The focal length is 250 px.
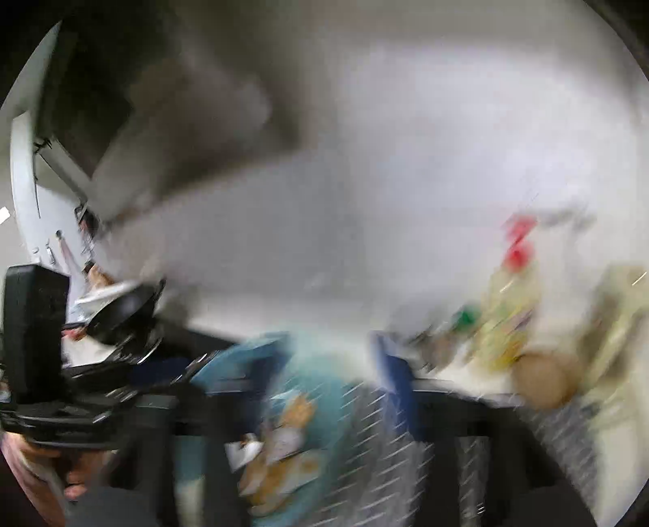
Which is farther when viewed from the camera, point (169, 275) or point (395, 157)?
point (169, 275)

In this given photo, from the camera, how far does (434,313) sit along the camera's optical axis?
0.387 m

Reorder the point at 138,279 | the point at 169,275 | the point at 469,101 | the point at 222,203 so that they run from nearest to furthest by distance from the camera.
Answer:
the point at 469,101 → the point at 222,203 → the point at 169,275 → the point at 138,279

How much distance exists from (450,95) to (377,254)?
301 millimetres

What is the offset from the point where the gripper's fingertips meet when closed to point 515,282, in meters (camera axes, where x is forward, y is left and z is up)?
(0.151, -0.257, 0.029)

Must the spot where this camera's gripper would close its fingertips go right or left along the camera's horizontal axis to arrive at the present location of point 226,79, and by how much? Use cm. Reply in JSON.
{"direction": "left", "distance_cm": 14.1}

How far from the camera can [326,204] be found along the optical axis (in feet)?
1.411

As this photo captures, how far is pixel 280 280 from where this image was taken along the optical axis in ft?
1.863

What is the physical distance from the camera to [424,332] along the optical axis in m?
0.369

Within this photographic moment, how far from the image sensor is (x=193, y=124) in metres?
0.296

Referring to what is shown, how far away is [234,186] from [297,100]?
9.15 inches

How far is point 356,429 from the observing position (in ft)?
1.100

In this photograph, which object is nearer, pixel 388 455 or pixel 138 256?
pixel 388 455

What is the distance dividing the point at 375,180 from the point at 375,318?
28.1cm

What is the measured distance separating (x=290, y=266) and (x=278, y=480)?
0.416m

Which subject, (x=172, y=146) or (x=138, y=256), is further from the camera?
(x=138, y=256)

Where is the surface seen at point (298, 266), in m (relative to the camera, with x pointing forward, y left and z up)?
(0.527, 0.070, 0.022)

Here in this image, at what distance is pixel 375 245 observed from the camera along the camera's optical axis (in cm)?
43.5

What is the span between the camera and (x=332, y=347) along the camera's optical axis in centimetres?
51.5

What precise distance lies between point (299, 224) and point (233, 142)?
0.203 meters

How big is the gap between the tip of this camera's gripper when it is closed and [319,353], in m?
0.397

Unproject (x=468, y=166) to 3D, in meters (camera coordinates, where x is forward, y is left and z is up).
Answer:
(0.303, -0.203, 0.164)

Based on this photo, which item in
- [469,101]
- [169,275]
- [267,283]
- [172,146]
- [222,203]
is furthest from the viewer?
[169,275]

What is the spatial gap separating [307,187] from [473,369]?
1.464 ft

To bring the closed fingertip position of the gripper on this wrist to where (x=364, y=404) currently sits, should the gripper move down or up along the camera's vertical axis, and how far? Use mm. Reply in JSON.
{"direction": "down", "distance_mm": 175}

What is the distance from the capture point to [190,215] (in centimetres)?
58.5

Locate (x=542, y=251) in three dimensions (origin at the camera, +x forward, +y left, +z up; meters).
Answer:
(0.307, -0.355, 0.042)
